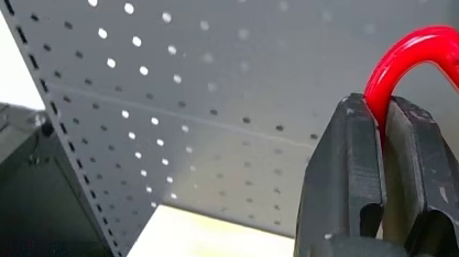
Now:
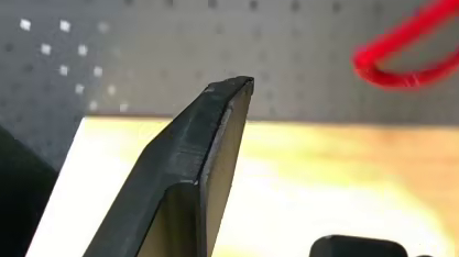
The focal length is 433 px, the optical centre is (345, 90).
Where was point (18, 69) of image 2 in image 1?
[128, 152]
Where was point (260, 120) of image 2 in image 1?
hidden
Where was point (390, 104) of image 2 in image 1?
hidden
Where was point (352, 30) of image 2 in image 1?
hidden
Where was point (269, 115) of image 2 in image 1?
hidden
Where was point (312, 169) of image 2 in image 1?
out of view
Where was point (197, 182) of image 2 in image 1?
on the gripper
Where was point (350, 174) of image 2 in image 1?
out of view
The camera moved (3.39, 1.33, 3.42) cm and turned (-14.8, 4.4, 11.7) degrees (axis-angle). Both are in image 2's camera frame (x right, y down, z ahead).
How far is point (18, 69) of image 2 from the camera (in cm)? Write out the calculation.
Same point in image 1: (128, 152)
Lens distortion: small
With the camera's turn undone = (128, 152) rotated by (14.8, -4.4, -11.7) degrees = (95, 88)
Parallax in x = 95 − 18 = 77 px
Pixels from centre = 95 − 345 = -250 px
Depth = (focal length × move right − pixels from centre × move ahead) ÷ parallax = (433 × 3.39 − (-250) × 3.42) ÷ 77 = (1467.87 − (-855)) ÷ 77 = 2322.87 ÷ 77 = 30.2 cm
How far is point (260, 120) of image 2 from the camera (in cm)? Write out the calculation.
Same point in image 1: hidden, so can't triangulate
Depth ≈ 35.3 cm
